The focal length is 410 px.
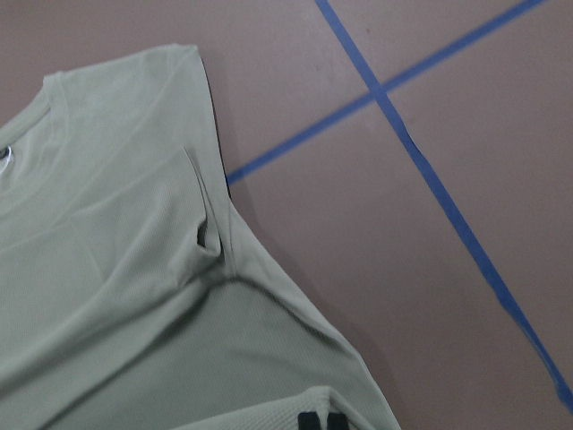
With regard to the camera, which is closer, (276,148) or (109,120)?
(276,148)

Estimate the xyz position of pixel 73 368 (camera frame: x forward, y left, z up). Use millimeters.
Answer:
(372, 193, -140)

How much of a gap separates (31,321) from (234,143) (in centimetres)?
25.8

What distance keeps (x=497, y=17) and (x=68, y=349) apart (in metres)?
0.474

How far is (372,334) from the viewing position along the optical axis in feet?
1.021

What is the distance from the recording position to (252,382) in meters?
0.327

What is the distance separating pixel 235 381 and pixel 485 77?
1.039 ft

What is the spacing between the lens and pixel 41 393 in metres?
0.375

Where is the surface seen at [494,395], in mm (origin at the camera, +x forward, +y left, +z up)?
(284, -142, -125)

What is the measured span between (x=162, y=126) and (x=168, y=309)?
0.177 metres

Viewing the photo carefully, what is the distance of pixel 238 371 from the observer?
0.332 metres

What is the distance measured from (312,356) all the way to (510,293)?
0.151 meters

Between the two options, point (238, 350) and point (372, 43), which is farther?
point (372, 43)

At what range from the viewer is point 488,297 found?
0.978ft

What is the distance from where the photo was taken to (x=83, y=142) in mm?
430

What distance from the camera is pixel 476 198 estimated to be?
1.035 ft

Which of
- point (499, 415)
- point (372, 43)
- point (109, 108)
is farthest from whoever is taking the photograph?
point (109, 108)

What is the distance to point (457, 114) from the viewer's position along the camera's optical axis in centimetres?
33.4

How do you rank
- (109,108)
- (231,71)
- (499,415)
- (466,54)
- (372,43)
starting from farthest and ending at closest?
(109,108) → (231,71) → (372,43) → (466,54) → (499,415)

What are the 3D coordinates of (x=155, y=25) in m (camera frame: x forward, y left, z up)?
(0.442, 0.141, 0.201)

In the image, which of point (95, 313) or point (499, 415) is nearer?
point (499, 415)

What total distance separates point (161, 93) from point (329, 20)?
0.179 meters

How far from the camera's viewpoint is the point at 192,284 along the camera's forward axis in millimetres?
360
